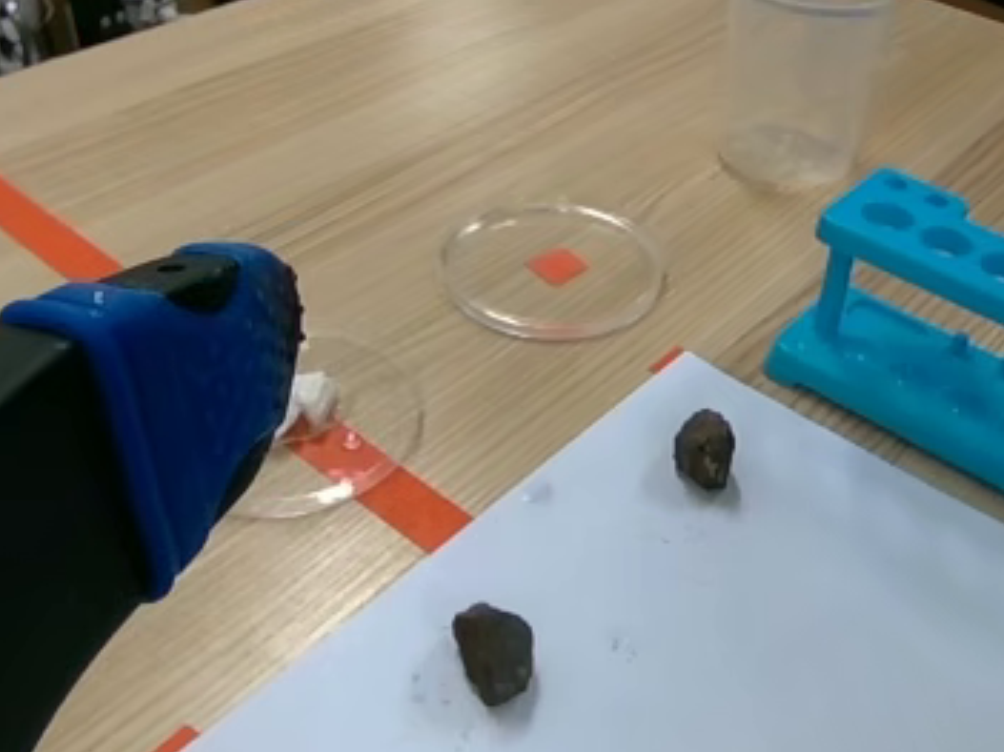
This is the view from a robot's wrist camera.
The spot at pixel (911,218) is 7.5 cm above the table.
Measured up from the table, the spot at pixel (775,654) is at 0.0 cm.
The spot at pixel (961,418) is 1.8 cm above the table.
